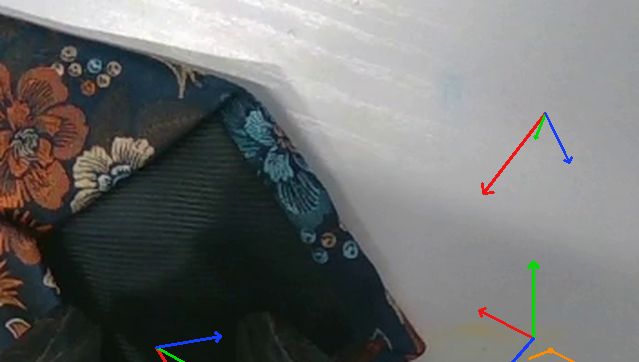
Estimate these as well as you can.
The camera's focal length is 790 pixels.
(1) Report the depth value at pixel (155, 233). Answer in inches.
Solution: The range from the camera to pixel (155, 233) is 5.7 in.
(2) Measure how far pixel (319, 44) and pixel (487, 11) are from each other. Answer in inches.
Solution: The straight-line distance between pixel (319, 44) and pixel (487, 11) is 1.0 in.
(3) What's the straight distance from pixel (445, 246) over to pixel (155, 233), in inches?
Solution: A string stretched from pixel (445, 246) to pixel (155, 233) would measure 2.0 in.
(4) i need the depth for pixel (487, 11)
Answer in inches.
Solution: In this image, the depth of pixel (487, 11) is roughly 5.0 in.
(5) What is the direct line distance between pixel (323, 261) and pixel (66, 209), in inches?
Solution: In the real scene, pixel (323, 261) and pixel (66, 209) are separated by 2.0 in, point to point.
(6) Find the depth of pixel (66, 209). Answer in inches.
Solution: From the lens, pixel (66, 209) is about 5.7 in away.
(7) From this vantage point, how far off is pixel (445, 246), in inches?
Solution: Relative to the camera, pixel (445, 246) sits at a depth of 5.5 in.
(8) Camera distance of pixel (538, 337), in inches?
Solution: The range from the camera to pixel (538, 337) is 5.5 in.
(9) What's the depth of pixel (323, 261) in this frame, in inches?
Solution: Pixel (323, 261) appears at a camera distance of 5.5 in.
